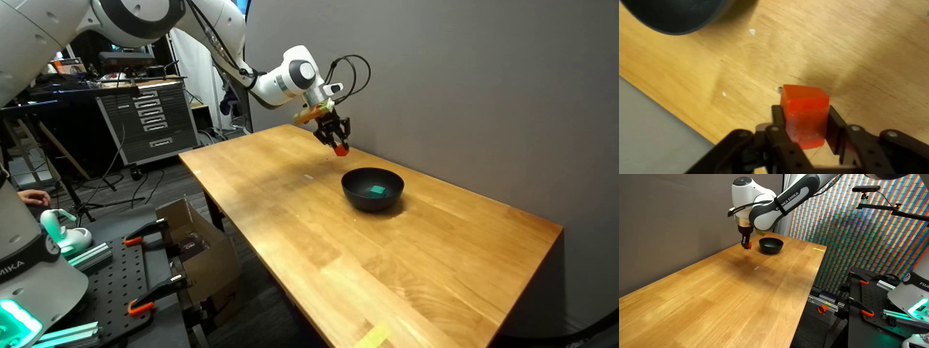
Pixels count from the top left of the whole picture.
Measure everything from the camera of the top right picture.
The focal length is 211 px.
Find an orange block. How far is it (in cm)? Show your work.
Position in the image: (804, 98)
Opposite edges: (784, 115), (827, 120)
Apparent size = sqrt((827 - 784)^2 + (120 - 115)^2) = 43 px
Actual size: about 3.3 cm
Distance = focal length * actual size / apparent size = 211 * 3.3 / 43 = 16.2 cm
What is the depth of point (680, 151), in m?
0.315
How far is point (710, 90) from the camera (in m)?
0.299
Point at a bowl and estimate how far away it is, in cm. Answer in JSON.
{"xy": [680, 17], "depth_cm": 23.6}
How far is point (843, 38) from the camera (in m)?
0.203
